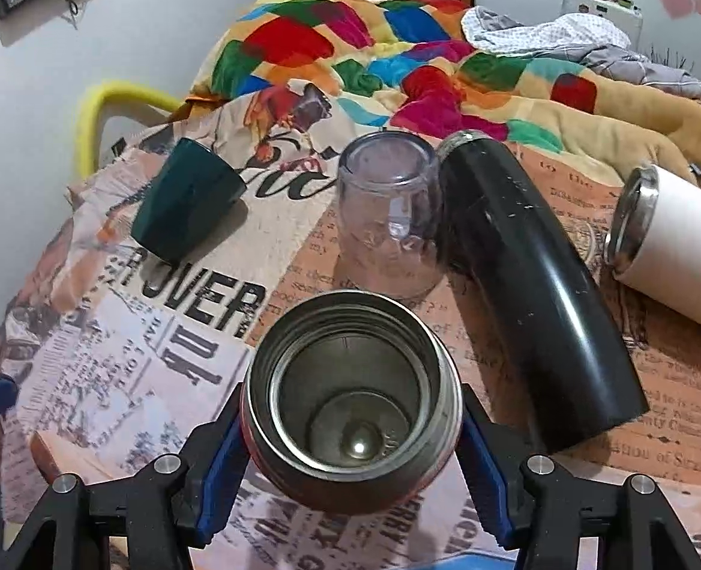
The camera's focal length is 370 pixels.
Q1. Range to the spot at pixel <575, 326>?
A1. 14 cm.

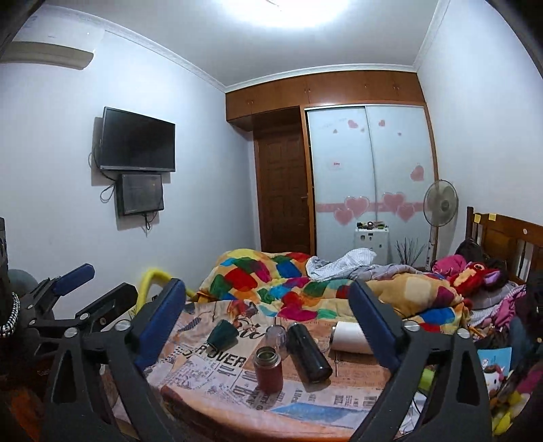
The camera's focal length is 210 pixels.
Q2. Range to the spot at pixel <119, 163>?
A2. 114 cm.

